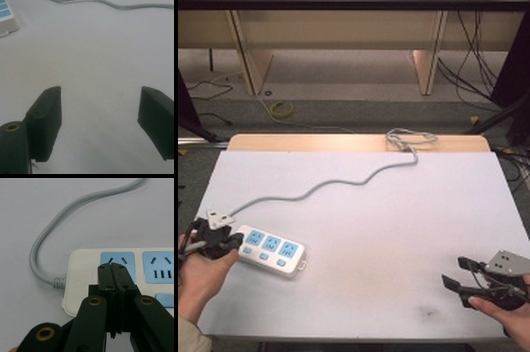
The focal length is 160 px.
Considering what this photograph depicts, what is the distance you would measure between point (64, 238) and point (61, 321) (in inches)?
4.25

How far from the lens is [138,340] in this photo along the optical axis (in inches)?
2.68

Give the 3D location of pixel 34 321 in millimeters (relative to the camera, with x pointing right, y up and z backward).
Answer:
(-57, -62, -174)

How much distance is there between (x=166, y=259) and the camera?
14.8 cm

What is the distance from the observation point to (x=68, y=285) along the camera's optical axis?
6.08 inches

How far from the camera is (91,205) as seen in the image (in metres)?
0.24

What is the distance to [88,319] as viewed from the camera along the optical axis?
61 millimetres

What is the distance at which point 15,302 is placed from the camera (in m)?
0.19

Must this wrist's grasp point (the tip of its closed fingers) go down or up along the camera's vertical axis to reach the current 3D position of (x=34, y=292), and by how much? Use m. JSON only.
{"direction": "down", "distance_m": 0.025}

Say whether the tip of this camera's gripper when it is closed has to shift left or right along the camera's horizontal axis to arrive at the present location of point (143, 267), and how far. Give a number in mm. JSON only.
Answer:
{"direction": "right", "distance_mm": 37}

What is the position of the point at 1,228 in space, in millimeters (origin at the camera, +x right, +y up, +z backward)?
(-126, 55, -243)

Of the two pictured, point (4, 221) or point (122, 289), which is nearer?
point (122, 289)

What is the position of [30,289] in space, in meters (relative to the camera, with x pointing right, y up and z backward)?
(-0.066, -0.029, -0.192)

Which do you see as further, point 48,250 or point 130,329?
point 48,250

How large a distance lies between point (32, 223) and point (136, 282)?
0.18 meters

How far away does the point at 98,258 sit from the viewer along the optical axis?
162mm

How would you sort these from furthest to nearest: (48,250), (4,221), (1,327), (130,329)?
(4,221) → (48,250) → (1,327) → (130,329)

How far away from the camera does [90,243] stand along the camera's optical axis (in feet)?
0.68

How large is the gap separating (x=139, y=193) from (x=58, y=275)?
171 millimetres

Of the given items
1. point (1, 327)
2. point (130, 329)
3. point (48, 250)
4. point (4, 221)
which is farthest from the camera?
point (4, 221)

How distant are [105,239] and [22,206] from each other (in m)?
0.15

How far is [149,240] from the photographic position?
0.20 metres

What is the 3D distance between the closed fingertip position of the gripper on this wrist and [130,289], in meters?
0.04

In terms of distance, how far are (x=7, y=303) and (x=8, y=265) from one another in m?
0.05

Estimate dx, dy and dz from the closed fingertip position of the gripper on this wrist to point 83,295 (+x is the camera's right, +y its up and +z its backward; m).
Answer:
(-0.020, -0.021, -0.035)

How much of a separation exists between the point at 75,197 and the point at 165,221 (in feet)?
0.46

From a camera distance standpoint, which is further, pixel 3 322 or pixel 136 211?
pixel 136 211
